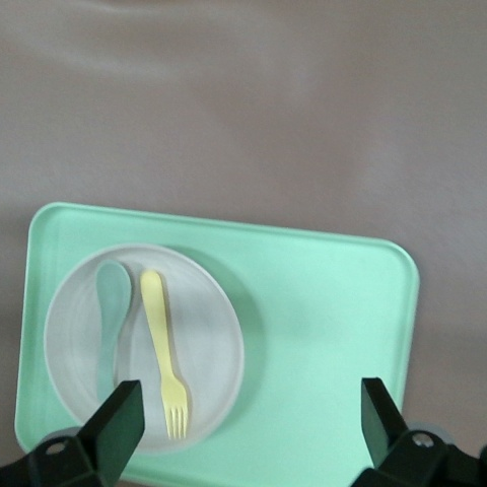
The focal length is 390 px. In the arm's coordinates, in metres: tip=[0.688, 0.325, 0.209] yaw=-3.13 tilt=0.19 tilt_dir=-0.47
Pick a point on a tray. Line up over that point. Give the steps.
Tray: at (324, 301)
Going straight down, the gripper lands at: (301, 302)
Gap right in the picture ≈ 0.022 m
Gap up in the picture ≈ 0.001 m
Picture right, in the arm's axes = (cos(yaw), sin(yaw)) = (cos(-3.13), sin(-3.13)) = (-1.000, -0.012)
Picture up, in the arm's axes = (-sin(yaw), cos(yaw)) = (0.012, -1.000)
Move = gap right × picture right + gap up × picture up = 0.022 × (-1.000, -0.012) + 0.001 × (0.012, -1.000) = (-0.022, -0.001) m
Target = tip + move = (0.688, 0.325) + (-0.022, -0.001) = (0.666, 0.324) m
Length of the move = √((-0.022)² + (-0.001)²) = 0.022 m
Lined up before the move (within 0.02 m)? 0.022 ≥ 0.02, so no
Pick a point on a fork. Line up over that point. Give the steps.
Fork: at (152, 289)
Going straight down, the gripper lands at: (301, 302)
Gap right in the picture ≈ -0.142 m
Gap up in the picture ≈ 0.012 m
Picture right, in the arm's axes = (cos(yaw), sin(yaw)) = (cos(-3.13), sin(-3.13)) = (-1.000, -0.012)
Picture up, in the arm's axes = (-sin(yaw), cos(yaw)) = (0.012, -1.000)
Move = gap right × picture right + gap up × picture up = -0.142 × (-1.000, -0.012) + 0.012 × (0.012, -1.000) = (0.142, -0.010) m
Target = tip + move = (0.688, 0.325) + (0.142, -0.010) = (0.830, 0.315) m
Length of the move = √(0.142² + (-0.010)²) = 0.142 m
Lined up before the move (within 0.02 m)? 0.142 ≥ 0.02, so no
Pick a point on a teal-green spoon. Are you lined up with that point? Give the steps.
Teal-green spoon: at (112, 276)
Going straight down, the gripper lands at: (301, 302)
Gap right in the picture ≈ -0.183 m
Gap up in the picture ≈ 0.024 m
Picture right, in the arm's axes = (cos(yaw), sin(yaw)) = (cos(-3.13), sin(-3.13)) = (-1.000, -0.012)
Picture up, in the arm's axes = (-sin(yaw), cos(yaw)) = (0.012, -1.000)
Move = gap right × picture right + gap up × picture up = -0.183 × (-1.000, -0.012) + 0.024 × (0.012, -1.000) = (0.183, -0.022) m
Target = tip + move = (0.688, 0.325) + (0.183, -0.022) = (0.871, 0.303) m
Length of the move = √(0.183² + (-0.022)²) = 0.184 m
Lined up (within 0.02 m)? 0.184 ≥ 0.02, so no
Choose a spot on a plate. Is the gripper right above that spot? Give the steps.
Plate: at (207, 335)
Going straight down, the gripper lands at: (301, 302)
Gap right in the picture ≈ -0.089 m
Gap up in the picture ≈ -0.033 m
Picture right, in the arm's axes = (cos(yaw), sin(yaw)) = (cos(-3.13), sin(-3.13)) = (-1.000, -0.012)
Picture up, in the arm's axes = (-sin(yaw), cos(yaw)) = (0.012, -1.000)
Move = gap right × picture right + gap up × picture up = -0.089 × (-1.000, -0.012) + (-0.033) × (0.012, -1.000) = (0.089, 0.034) m
Target = tip + move = (0.688, 0.325) + (0.089, 0.034) = (0.777, 0.359) m
Length of the move = √(0.089² + 0.034²) = 0.095 m
Lined up (within 0.02 m)? 0.095 ≥ 0.02, so no
